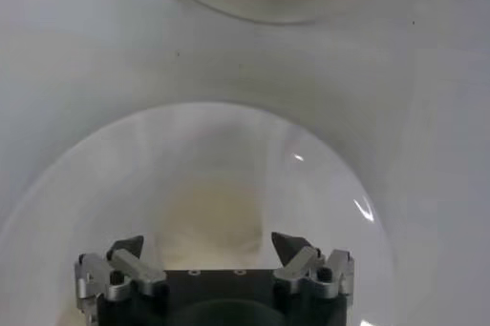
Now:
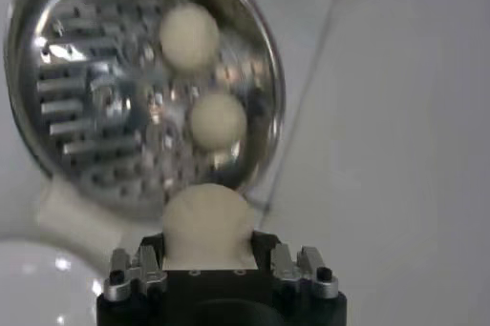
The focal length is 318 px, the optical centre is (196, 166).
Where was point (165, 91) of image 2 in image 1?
out of view
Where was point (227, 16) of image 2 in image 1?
out of view
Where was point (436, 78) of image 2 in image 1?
out of view
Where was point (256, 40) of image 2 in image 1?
out of view
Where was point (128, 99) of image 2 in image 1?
out of view
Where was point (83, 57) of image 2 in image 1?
out of view
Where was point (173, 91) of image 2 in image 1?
out of view
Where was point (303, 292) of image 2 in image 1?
on the gripper
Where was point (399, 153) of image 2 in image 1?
out of view
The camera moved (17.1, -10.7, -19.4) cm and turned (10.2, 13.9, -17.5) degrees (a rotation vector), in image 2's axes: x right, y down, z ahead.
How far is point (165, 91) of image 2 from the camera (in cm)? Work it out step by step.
In image 1: out of view, so can't triangulate
Estimated depth ~ 39.5 cm
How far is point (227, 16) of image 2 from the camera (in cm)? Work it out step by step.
In image 1: out of view, so can't triangulate
Estimated depth ~ 40.4 cm
